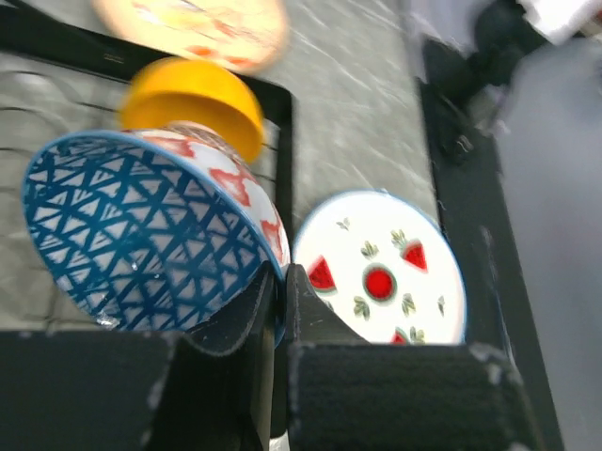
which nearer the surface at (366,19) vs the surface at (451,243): The surface at (451,243)
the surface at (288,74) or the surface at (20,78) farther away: The surface at (288,74)
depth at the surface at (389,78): 50.5 cm
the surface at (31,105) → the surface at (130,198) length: 21.9 cm
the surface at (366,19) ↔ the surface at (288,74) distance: 18.7 cm
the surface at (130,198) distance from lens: 17.8 cm
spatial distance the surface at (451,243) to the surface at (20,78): 47.0 cm
